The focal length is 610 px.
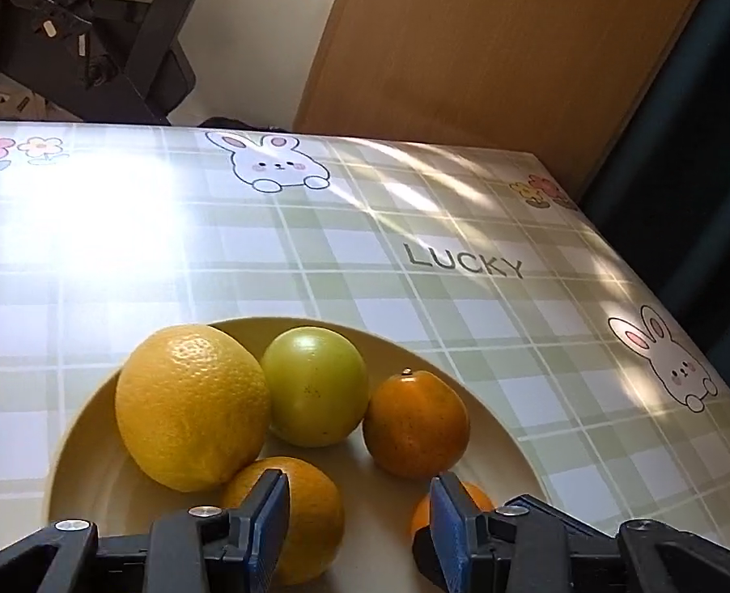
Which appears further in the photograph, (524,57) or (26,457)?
(524,57)

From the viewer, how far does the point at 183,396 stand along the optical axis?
18.3 centimetres

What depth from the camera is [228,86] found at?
1.206 m

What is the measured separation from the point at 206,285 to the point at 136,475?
4.71 inches

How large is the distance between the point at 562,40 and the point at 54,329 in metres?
0.488

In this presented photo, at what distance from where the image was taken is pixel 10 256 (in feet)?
0.878

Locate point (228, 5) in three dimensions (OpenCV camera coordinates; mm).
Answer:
(-271, -594, 1106)

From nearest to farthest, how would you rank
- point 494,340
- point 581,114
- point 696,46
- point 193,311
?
point 193,311 < point 494,340 < point 696,46 < point 581,114

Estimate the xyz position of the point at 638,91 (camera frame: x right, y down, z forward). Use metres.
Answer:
(0.267, -0.205, 0.528)

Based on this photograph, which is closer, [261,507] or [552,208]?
[261,507]

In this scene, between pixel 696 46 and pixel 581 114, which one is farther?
pixel 581 114

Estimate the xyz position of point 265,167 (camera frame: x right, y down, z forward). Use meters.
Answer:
(-0.066, -0.088, 0.399)

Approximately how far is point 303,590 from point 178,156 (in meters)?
0.285

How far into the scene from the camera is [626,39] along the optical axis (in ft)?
1.627

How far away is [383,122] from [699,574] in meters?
0.561

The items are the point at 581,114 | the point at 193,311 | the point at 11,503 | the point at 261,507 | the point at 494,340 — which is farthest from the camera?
the point at 581,114

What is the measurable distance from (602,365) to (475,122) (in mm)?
310

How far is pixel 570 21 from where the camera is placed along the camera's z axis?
0.496 m

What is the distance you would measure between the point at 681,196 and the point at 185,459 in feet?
1.678

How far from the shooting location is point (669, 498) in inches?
11.48

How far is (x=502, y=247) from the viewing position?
1.377 feet

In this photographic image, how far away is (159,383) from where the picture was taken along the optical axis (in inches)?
7.26

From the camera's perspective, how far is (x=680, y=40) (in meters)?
0.484
